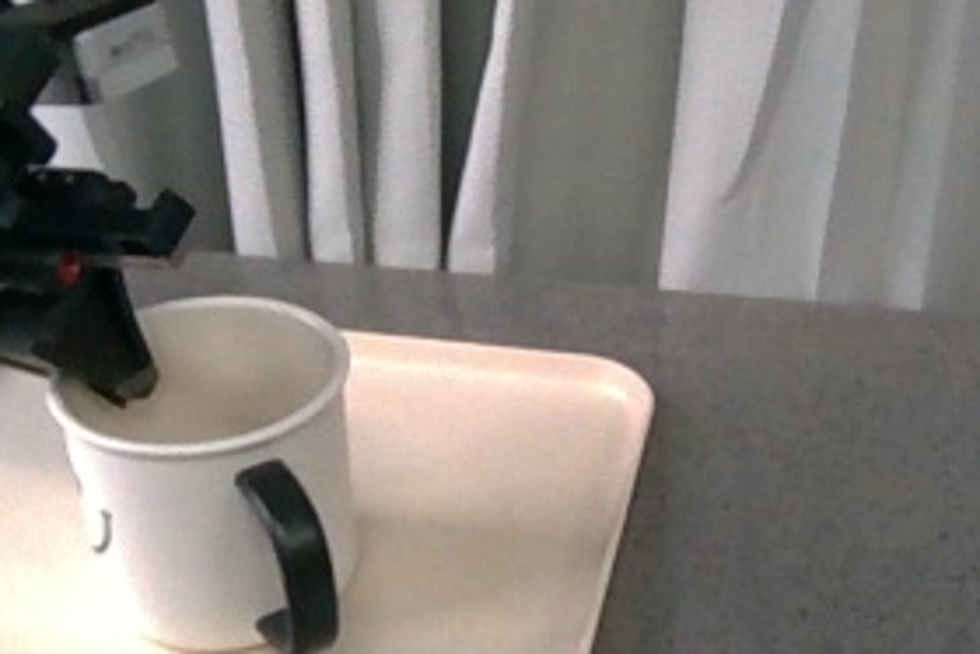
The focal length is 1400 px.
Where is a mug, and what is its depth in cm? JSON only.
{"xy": [211, 480], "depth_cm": 40.4}
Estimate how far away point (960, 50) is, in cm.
58.2
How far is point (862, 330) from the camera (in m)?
0.652
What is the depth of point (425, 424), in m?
0.582
